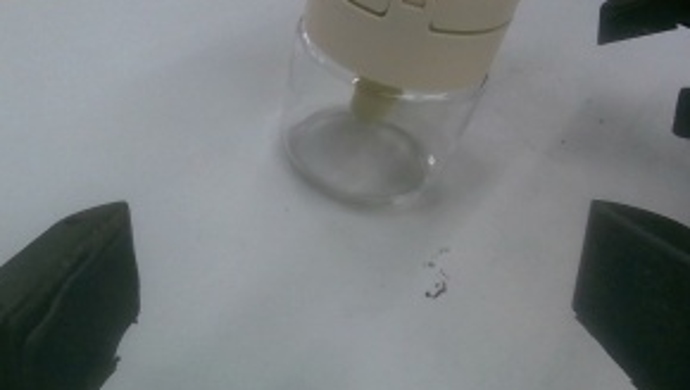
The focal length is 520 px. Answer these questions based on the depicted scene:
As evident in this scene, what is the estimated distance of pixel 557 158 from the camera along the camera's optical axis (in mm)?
305

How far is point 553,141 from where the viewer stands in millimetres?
316

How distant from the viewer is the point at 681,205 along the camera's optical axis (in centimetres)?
30.2

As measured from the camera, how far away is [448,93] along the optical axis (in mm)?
198

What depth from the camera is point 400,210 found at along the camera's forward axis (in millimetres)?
246

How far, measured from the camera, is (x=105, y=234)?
78mm

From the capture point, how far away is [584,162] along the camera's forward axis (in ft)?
1.009

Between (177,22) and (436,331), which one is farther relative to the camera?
(177,22)

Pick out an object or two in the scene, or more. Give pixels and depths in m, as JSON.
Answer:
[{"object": "jar", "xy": [400, 51], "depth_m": 0.180}]

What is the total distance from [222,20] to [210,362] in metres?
0.235

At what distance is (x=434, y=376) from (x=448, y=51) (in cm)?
11.6

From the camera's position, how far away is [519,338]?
0.212 metres

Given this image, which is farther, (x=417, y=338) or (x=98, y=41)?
(x=98, y=41)

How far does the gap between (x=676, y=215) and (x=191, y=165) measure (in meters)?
0.259

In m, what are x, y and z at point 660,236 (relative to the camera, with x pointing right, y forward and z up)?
(0.048, 0.082, -0.006)

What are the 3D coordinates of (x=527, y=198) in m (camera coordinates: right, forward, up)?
(0.093, 0.274, -0.002)

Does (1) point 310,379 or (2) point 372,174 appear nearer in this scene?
(1) point 310,379

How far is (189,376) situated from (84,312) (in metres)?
0.108
